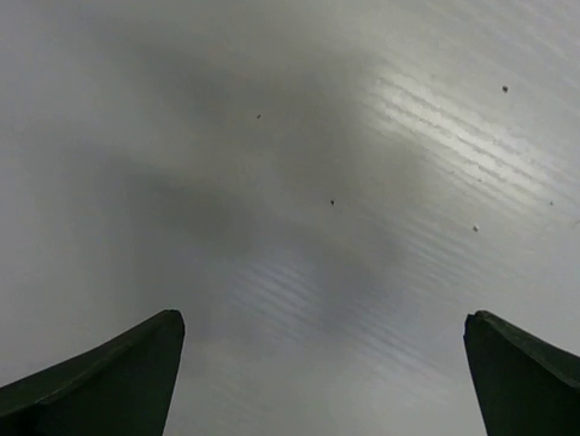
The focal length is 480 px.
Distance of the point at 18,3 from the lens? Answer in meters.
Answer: 0.186 meters
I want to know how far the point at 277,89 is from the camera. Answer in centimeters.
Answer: 18.4 centimeters
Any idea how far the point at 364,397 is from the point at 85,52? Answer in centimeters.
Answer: 18.3 centimeters
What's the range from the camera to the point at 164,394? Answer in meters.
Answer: 0.132 meters
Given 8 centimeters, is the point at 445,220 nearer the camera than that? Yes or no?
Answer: no
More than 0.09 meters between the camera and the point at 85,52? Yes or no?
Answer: yes
